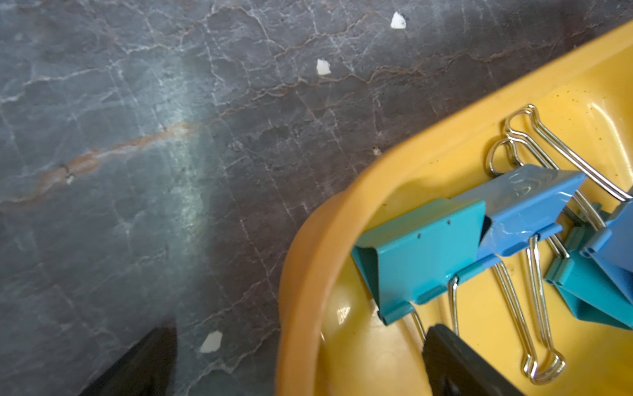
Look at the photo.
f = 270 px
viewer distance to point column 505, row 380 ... 73 mm
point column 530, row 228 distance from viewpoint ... 124 mm
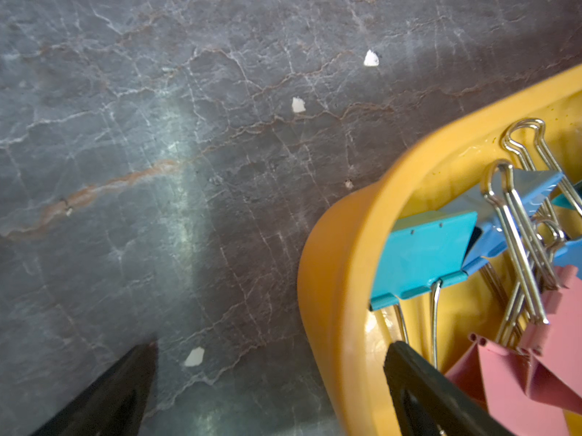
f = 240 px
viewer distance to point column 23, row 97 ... 85 mm
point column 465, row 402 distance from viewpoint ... 69 mm
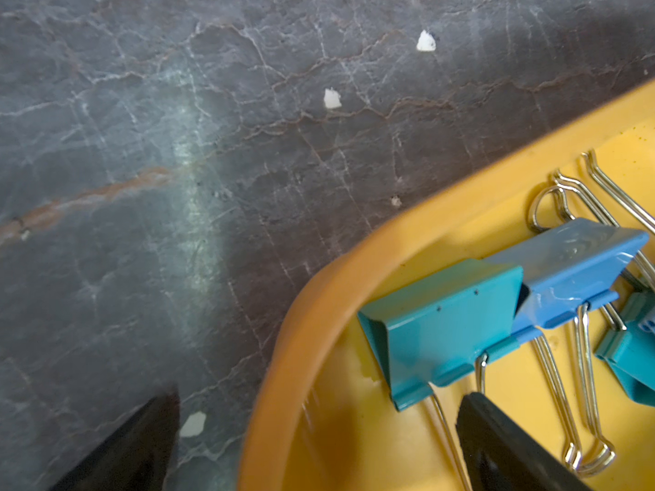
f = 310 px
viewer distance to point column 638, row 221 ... 150 mm
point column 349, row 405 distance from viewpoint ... 112 mm
